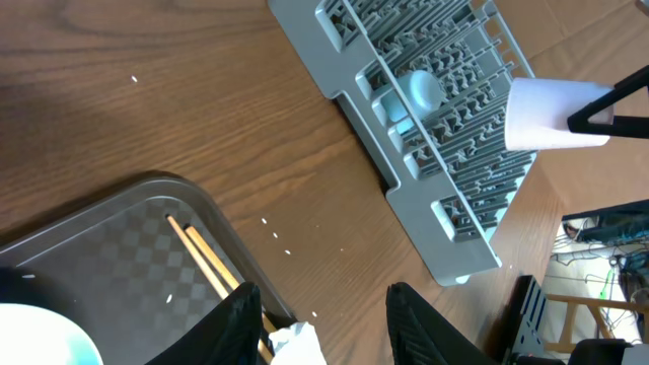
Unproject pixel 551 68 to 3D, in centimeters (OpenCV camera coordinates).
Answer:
(50.6, -25.9, 73.5)

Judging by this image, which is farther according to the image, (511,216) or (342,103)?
(511,216)

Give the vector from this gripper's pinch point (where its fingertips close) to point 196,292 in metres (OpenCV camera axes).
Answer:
(-0.113, 0.062, 0.190)

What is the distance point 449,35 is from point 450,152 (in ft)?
0.731

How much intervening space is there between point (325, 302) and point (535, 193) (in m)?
0.675

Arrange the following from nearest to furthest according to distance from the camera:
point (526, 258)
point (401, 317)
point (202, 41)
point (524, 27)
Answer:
point (401, 317), point (202, 41), point (526, 258), point (524, 27)

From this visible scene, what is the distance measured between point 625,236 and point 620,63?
109.91 inches

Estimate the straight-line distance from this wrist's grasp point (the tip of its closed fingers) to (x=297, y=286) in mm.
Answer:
266

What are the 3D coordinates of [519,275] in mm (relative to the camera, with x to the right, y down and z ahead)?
(372, 178, 630)

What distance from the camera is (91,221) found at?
25.6 centimetres

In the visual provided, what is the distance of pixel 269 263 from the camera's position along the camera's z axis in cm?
33.8

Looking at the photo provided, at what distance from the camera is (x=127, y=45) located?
1.045 ft

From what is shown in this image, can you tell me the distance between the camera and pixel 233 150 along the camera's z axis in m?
0.352

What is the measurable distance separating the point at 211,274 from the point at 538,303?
60.1 cm

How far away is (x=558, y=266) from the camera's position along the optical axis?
267.8 cm

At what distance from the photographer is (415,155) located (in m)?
0.423

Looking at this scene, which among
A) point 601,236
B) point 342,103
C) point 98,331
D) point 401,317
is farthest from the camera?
point 601,236

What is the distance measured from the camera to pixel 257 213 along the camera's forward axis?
1.136 ft

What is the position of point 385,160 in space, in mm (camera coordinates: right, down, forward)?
(78, -30, 438)

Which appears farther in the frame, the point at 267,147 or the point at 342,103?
the point at 342,103

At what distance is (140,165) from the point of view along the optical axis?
293mm

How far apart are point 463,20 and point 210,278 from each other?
2.310 ft

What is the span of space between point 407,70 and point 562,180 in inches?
22.71

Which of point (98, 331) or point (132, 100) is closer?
point (98, 331)

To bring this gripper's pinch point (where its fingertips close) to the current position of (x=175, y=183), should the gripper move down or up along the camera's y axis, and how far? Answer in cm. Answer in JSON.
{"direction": "up", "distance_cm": 3.4}

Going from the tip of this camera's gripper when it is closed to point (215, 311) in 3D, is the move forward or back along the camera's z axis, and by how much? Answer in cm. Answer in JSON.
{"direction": "back", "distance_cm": 2.1}

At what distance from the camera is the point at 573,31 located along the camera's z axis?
26.79 inches
